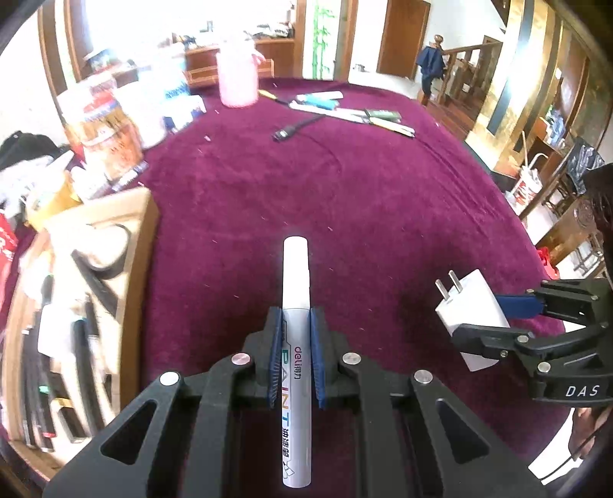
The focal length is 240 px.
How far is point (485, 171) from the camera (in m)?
0.341
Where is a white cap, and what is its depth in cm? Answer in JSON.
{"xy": [297, 284], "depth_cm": 12.1}
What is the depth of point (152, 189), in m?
0.266
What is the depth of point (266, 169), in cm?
29.0
